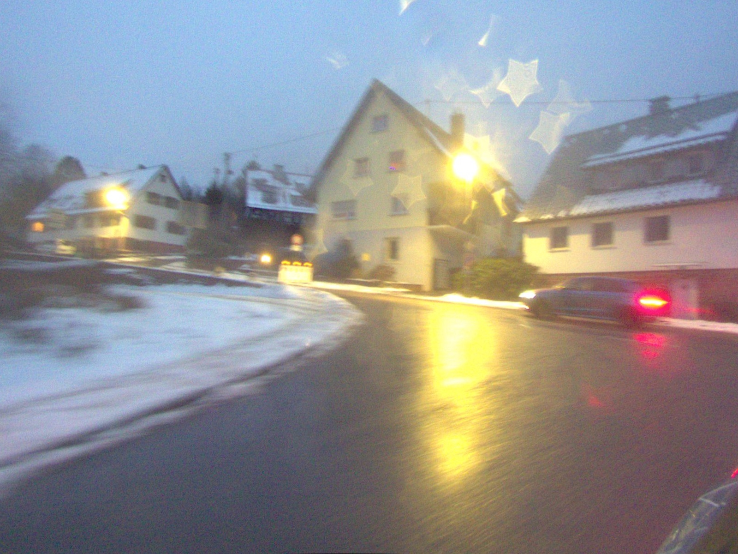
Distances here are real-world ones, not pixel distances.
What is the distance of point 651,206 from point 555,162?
7182 mm

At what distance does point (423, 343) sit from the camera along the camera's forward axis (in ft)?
28.1

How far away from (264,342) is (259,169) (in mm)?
3635

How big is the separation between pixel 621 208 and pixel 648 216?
1.06 meters

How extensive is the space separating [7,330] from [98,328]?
1.11m

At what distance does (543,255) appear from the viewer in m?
23.7

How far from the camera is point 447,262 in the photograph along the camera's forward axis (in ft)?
97.2

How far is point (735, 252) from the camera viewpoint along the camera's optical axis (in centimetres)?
1720

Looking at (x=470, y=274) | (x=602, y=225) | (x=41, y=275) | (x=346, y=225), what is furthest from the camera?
(x=346, y=225)

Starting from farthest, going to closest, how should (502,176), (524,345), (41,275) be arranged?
(502,176) > (524,345) > (41,275)

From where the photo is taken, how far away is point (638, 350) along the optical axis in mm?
8575

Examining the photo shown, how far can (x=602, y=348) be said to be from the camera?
8596mm

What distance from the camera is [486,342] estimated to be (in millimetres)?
8994

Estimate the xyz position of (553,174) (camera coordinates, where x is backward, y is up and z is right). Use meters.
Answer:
(-24.56, 5.19, 9.68)

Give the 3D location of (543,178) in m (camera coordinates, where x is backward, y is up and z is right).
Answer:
(-24.84, 5.06, 9.28)

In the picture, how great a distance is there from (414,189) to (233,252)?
26508 mm

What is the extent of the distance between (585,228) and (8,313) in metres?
21.3

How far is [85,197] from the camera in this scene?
51.8 meters

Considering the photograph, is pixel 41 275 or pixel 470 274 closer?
pixel 41 275

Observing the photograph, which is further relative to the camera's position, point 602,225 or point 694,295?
point 602,225

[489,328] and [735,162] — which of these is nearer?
[489,328]

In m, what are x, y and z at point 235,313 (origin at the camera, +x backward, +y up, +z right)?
(-9.78, -0.76, -2.89)

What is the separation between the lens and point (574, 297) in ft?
46.3
